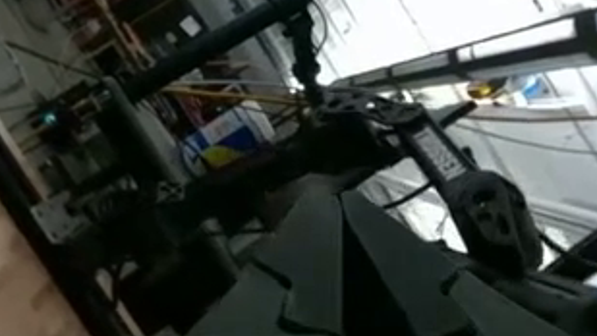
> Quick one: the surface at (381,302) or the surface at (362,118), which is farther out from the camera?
The surface at (362,118)
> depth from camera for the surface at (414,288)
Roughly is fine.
About 7 cm
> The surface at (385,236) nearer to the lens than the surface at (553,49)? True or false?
True
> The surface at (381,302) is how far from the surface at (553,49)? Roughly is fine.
About 289 cm
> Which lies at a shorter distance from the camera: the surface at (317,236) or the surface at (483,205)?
The surface at (317,236)
